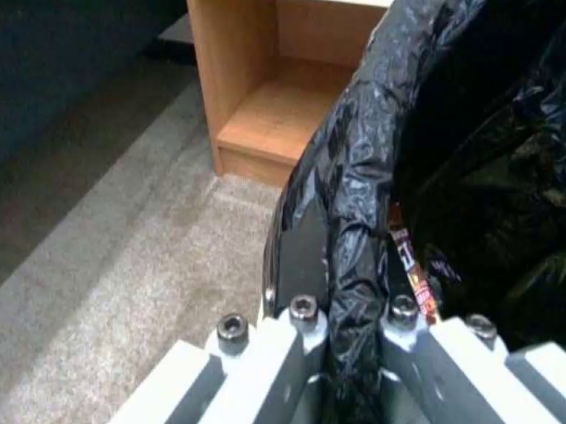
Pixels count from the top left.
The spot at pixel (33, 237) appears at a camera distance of 645 millimeters.
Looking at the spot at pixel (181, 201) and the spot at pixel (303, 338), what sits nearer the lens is the spot at pixel (303, 338).
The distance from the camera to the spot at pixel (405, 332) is 93 millimeters.
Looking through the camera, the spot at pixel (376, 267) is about 96 millimeters away.
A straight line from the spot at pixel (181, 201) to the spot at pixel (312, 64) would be 391 millimeters long.
